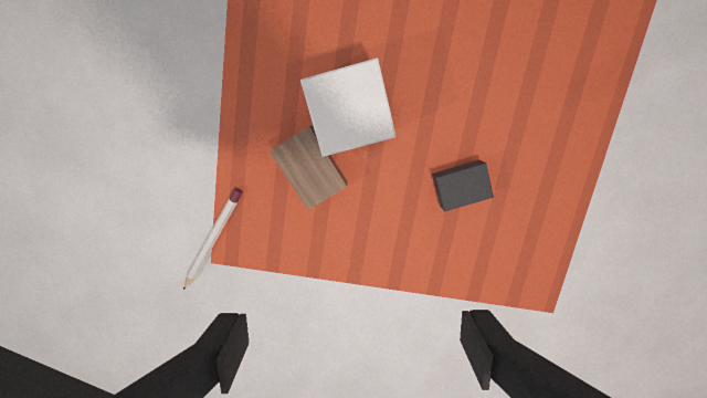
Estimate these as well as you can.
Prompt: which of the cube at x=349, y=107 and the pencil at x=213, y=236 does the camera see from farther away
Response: The pencil

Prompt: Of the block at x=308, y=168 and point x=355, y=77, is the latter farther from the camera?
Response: No

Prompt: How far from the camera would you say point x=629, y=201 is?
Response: 322 mm

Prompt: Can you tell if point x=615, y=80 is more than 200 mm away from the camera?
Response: Yes

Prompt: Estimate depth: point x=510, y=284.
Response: 343 mm

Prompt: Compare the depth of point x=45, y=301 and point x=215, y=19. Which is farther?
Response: Point x=45, y=301

